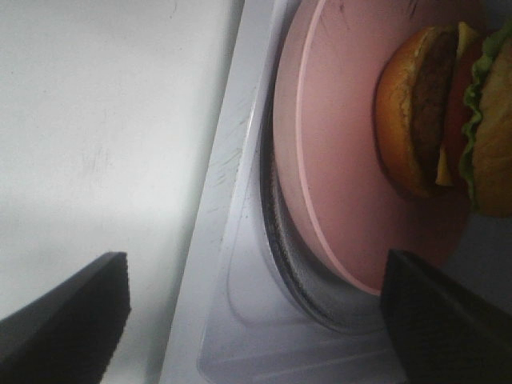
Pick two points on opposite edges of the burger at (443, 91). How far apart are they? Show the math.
Actual span ≈ 9.8 cm
Opposite edges: (443, 25), (443, 192)
Apparent span = 192 − 25 = 167 px
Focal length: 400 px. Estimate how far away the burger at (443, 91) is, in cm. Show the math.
Distance = focal length × actual span ÷ apparent span = 400 × 9.8 ÷ 167 = 23.5 cm
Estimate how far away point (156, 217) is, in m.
0.225
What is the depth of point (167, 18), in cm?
21.5
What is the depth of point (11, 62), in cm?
17.3
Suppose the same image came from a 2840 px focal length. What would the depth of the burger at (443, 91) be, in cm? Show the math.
Distance = focal length × actual span ÷ apparent span = 2840 × 9.8 ÷ 167 = 166.7 cm
